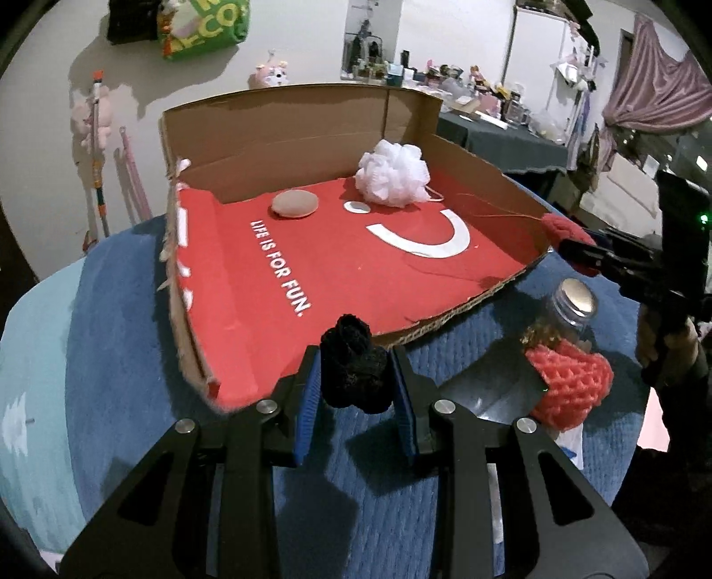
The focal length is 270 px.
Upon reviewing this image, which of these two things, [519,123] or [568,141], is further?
[568,141]

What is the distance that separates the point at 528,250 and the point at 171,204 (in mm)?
376

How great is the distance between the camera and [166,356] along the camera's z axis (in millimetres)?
167

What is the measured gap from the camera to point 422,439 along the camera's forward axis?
0.210 ft

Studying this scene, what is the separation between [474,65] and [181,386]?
203.1cm

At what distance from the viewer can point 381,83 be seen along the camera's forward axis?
1.012 metres

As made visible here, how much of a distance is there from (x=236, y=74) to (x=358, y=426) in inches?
47.34

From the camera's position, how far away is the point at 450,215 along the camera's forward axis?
33.7cm

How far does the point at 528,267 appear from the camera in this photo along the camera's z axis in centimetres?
25.8

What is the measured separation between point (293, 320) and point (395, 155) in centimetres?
22.7

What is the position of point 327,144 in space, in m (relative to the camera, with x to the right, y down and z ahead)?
(-0.033, -0.181, 0.323)

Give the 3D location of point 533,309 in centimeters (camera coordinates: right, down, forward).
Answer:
(18.5, 2.6, 23.7)

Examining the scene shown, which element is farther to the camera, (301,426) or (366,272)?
(366,272)

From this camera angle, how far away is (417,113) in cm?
34.8

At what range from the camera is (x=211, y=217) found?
24.8cm

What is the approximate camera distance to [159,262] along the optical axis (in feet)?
0.764

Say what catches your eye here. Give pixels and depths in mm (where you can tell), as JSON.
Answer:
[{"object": "white mesh pouf", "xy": [394, 174]}, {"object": "metal cap", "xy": [574, 303], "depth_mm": 144}, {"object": "red yarn", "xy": [565, 234], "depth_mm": 178}, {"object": "cardboard box", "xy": [276, 129], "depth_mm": 275}, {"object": "red knitted sleeve", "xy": [569, 382], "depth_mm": 126}]

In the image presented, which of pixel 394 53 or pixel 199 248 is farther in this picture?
pixel 394 53
